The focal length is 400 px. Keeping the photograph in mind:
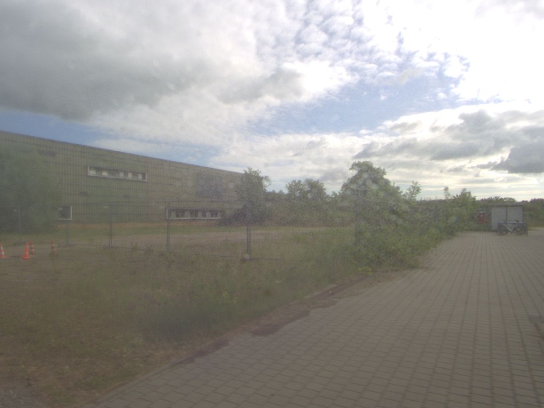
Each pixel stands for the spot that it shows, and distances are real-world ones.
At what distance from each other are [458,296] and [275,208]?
5170 centimetres

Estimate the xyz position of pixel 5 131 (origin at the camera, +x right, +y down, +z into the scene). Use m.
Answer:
(-28.70, -7.59, 41.04)

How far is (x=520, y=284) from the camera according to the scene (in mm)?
8973

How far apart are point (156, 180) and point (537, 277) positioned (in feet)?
189

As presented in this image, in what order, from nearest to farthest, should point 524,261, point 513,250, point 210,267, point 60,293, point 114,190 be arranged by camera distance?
1. point 60,293
2. point 210,267
3. point 524,261
4. point 513,250
5. point 114,190

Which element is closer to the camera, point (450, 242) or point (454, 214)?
point (450, 242)

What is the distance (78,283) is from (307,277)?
5.04 metres

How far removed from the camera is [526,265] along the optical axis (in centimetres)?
1219

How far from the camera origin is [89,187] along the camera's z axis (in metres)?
50.6

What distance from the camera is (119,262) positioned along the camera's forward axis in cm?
1250

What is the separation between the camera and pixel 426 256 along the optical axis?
49.3ft

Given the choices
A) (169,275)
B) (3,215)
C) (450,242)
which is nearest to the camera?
(169,275)

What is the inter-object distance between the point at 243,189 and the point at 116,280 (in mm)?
48472

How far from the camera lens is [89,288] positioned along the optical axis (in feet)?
23.4

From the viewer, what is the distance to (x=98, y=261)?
12.6 meters

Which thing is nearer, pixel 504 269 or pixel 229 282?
pixel 229 282

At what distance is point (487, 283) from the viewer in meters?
9.17

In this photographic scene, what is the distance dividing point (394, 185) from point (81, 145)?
181ft

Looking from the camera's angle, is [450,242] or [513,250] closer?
[513,250]

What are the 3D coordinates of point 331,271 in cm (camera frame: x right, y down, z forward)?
(133, 148, 923)

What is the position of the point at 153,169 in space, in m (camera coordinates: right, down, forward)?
(-18.50, -5.16, 61.53)

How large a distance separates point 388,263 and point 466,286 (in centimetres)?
256

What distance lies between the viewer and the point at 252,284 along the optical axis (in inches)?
282
